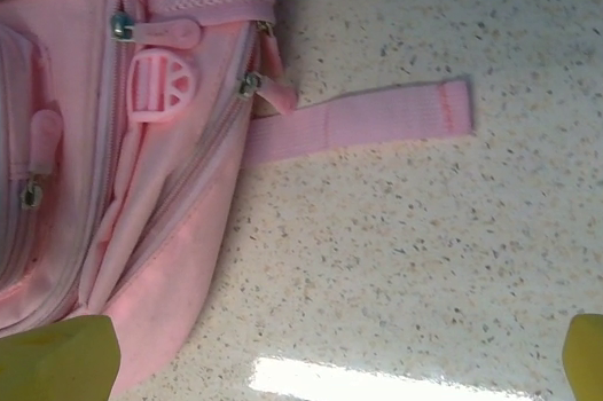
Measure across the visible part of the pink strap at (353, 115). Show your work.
Actual size ~ 2.6 cm
Opposite edges: (350, 95), (358, 144)
Size in the image = sqrt((358 - 350)**2 + (144 - 95)**2) = 50 px
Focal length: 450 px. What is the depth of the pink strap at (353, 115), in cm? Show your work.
Distance = focal length * actual size / size in the image = 450 * 2.6 / 50 = 23.4 cm
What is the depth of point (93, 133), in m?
0.21
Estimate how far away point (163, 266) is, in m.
0.23
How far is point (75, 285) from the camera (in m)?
0.22
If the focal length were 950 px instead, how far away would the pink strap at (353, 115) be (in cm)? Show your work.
Distance = focal length * actual size / size in the image = 950 * 2.6 / 50 = 49.4 cm
